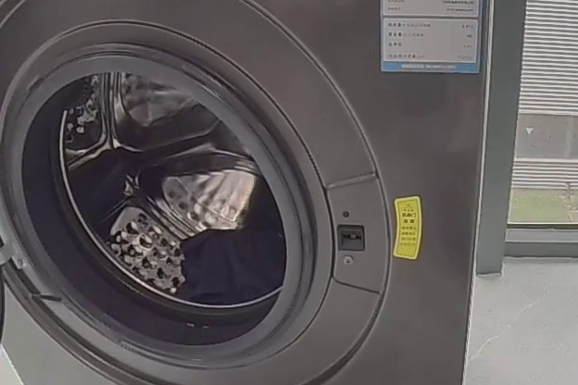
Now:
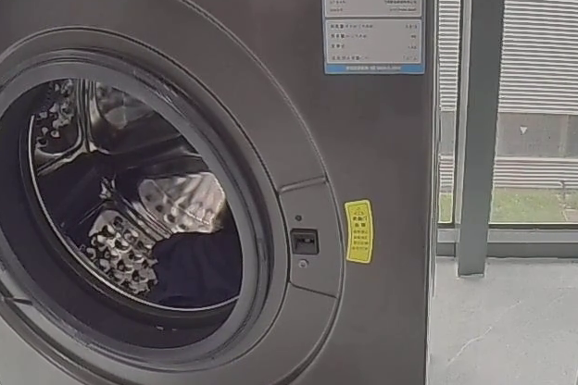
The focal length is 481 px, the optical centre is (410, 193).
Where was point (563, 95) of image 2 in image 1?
[567, 97]
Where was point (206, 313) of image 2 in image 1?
[238, 310]
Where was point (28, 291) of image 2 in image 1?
[57, 287]
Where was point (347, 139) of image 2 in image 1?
[400, 136]
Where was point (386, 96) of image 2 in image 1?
[441, 94]
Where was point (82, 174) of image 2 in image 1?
[107, 170]
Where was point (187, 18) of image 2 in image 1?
[240, 14]
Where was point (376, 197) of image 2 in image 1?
[425, 194]
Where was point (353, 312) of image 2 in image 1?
[396, 308]
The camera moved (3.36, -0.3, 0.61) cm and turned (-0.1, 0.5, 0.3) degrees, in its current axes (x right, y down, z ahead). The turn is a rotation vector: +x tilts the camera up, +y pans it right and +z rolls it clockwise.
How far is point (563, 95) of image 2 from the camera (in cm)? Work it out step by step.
Same point in image 1: (567, 97)
Lens distortion: too large to triangulate
Depth by eye: about 111.1 cm
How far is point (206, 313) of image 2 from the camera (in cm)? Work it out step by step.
Same point in image 1: (238, 310)
Lens distortion: too large to triangulate
Depth by eye: about 50.8 cm
